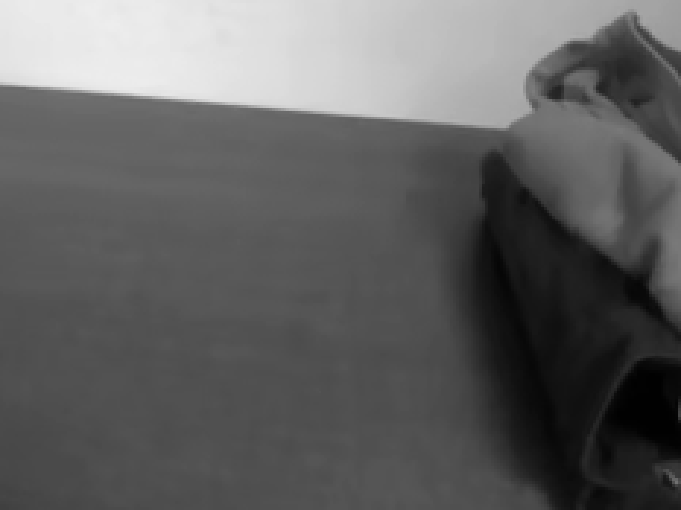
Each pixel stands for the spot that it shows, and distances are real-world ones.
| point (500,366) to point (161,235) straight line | 7.5 in |
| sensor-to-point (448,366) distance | 15.7 in |
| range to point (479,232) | 19.9 in |
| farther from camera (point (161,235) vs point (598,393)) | point (161,235) |
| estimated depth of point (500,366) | 15.9 in |
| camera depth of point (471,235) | 19.8 in |
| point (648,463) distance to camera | 12.7 in |
